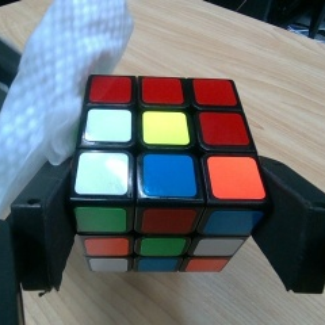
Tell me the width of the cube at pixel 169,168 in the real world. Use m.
0.049 meters.

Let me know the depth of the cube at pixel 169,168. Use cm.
7.6 centimeters.

